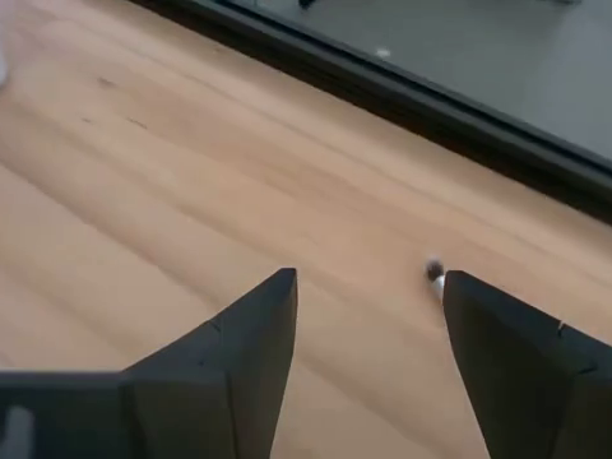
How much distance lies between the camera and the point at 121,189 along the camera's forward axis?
7.46 inches

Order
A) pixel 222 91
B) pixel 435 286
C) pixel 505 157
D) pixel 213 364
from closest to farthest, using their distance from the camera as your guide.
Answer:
pixel 213 364 → pixel 435 286 → pixel 505 157 → pixel 222 91

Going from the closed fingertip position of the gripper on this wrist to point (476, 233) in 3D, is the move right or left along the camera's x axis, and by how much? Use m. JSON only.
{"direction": "right", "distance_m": 0.058}

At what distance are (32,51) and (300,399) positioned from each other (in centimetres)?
23.8

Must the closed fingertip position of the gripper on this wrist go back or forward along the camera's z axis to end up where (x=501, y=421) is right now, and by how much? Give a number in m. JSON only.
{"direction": "back", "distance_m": 0.033}

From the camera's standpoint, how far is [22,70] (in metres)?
0.23

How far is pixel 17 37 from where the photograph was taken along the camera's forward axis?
9.66 inches

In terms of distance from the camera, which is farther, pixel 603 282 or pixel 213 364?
pixel 603 282

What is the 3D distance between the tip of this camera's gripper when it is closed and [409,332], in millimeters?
56

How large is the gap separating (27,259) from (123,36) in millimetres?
150

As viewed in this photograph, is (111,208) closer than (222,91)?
Yes

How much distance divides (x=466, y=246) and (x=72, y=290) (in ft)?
0.53

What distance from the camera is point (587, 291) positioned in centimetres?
16.6

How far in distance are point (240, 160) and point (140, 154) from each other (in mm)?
46

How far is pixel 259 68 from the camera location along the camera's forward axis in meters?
0.24

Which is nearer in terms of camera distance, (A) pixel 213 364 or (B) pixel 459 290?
(A) pixel 213 364

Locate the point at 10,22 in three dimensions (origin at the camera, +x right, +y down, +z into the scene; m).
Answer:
(-0.171, -0.121, 0.253)

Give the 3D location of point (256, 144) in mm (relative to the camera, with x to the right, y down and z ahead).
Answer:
(-24, -42, 207)

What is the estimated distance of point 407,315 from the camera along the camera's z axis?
0.16 m

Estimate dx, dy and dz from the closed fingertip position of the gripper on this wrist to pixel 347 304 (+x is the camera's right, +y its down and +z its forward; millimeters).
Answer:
(-3, 10, 54)

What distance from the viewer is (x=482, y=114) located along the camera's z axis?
0.20 m

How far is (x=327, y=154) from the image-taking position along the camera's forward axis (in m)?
0.20

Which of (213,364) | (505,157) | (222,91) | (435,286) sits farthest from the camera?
(222,91)

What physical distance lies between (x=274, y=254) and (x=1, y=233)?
110 mm

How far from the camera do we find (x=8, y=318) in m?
0.16

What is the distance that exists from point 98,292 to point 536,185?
7.88 inches

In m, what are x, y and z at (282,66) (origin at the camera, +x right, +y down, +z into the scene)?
(-0.013, -0.093, 0.238)
